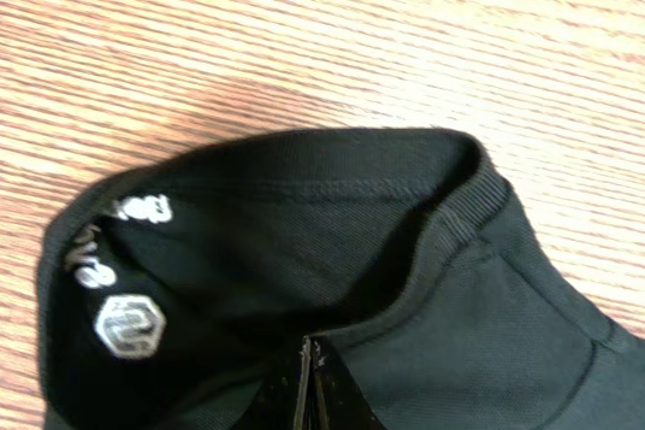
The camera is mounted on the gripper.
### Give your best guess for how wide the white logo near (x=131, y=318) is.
2.0cm.

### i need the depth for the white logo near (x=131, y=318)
11.5cm.

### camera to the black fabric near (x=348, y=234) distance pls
12.1cm.

